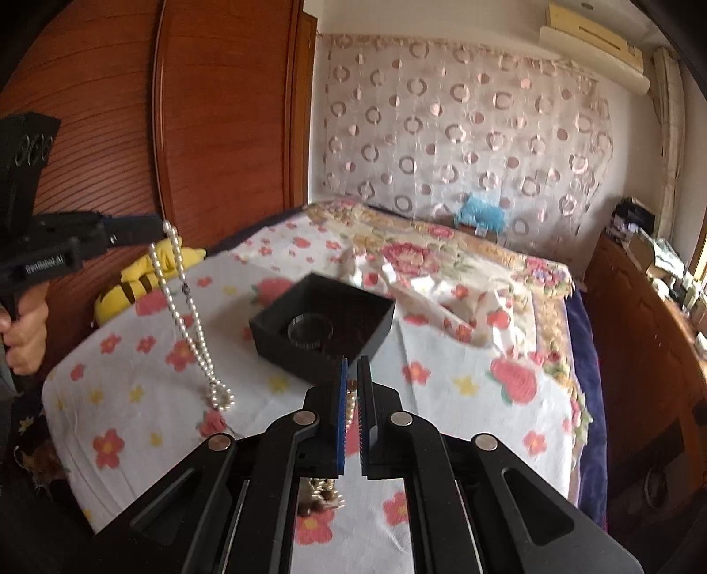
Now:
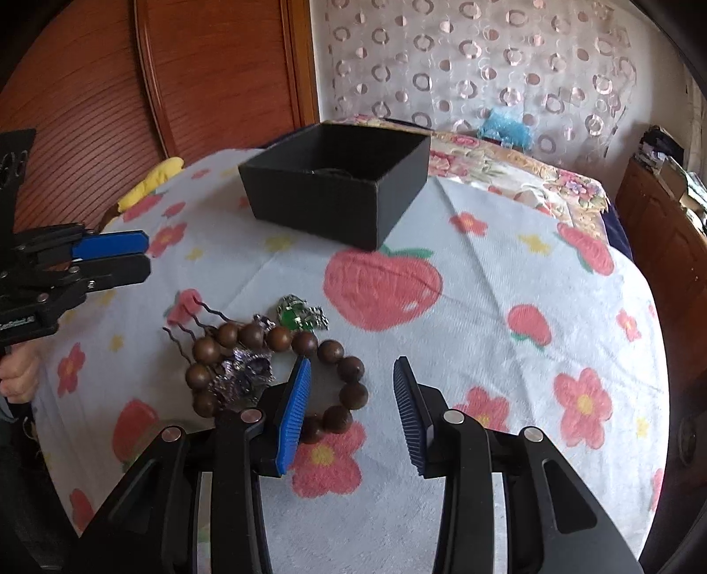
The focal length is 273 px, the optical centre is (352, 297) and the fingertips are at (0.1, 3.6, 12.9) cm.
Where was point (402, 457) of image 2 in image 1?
[356, 525]
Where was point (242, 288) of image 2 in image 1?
[254, 418]
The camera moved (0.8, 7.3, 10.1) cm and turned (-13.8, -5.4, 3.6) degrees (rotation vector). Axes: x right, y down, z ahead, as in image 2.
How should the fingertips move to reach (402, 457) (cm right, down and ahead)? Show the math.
Same point in image 1: (356, 525)
Lens distortion: too large to triangulate
Estimated depth ≈ 11.0 cm
Right of the camera ≈ 2.3 cm
Down from the camera ≈ 7.5 cm
From the fingertips = (right, down, depth) - fingertips = (2.3, 7.5, 11.0) - (0.1, 3.6, 12.9) = (2.2, 3.9, -1.9) cm
Would closing now pinch that exact spot? no
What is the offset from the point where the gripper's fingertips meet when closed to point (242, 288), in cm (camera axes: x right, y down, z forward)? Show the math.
Same point in image 1: (254, 418)
Lens distortion: too large to triangulate
Estimated depth ≈ 18.2 cm
Right of the camera ≈ -7.8 cm
Down from the camera ≈ -0.6 cm
From the fingertips = (right, down, depth) - fingertips = (-7.8, -0.6, 18.2) - (0.1, 3.6, 12.9) = (-7.9, -4.2, 5.3) cm
Would closing now pinch that exact spot? no
